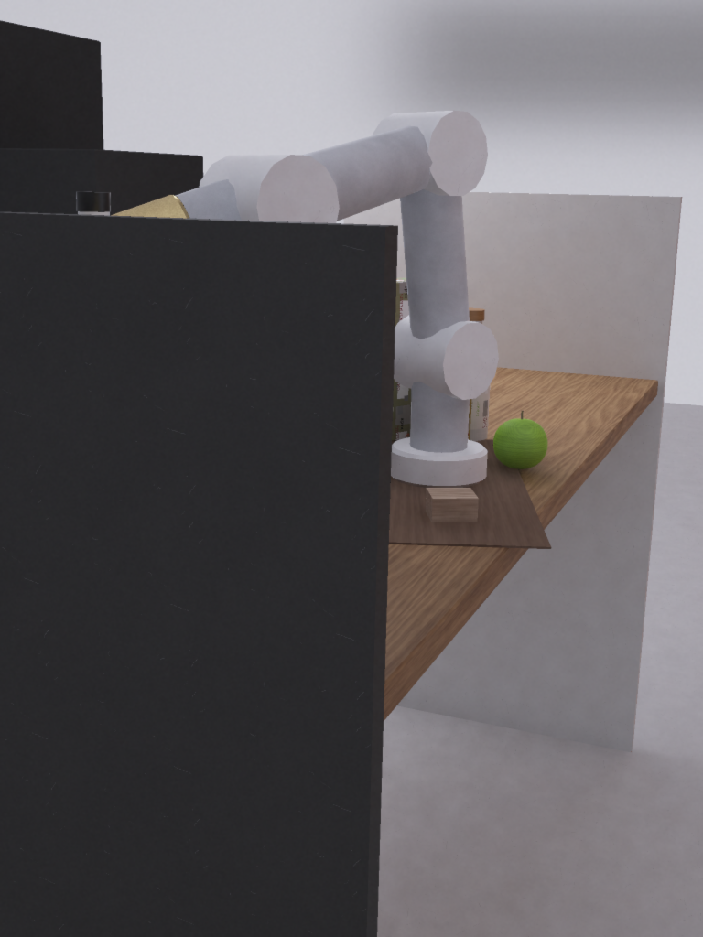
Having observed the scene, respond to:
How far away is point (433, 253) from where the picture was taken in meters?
1.148

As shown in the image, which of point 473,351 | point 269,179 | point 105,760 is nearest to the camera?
point 105,760

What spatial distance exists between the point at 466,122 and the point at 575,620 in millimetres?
1186

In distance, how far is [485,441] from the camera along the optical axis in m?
1.426

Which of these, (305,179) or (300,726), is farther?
(305,179)

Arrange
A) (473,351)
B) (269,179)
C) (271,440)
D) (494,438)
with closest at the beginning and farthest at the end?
(271,440), (269,179), (473,351), (494,438)

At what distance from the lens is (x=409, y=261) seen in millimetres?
1167

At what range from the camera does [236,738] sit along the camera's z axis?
72.8cm

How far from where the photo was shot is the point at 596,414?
161.7cm

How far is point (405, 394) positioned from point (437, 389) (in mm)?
227

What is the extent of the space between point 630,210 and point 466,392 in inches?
33.38

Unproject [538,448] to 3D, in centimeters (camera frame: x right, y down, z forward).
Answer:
(21.0, -2.2, 126.3)

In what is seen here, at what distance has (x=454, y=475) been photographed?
1194 mm

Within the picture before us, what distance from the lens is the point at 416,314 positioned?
3.877 feet

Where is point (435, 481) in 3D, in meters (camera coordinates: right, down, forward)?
(0.089, 0.014, 1.195)

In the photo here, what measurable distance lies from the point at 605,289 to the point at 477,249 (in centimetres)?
23.7

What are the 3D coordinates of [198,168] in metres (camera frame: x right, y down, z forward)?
(-0.456, -0.891, 3.350)

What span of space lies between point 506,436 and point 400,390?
0.192 meters

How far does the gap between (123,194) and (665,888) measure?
218.2 centimetres

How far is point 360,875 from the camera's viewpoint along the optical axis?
0.714 meters

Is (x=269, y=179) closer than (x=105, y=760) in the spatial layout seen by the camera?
No

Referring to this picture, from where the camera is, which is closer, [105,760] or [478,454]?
[105,760]

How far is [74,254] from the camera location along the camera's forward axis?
69.3cm
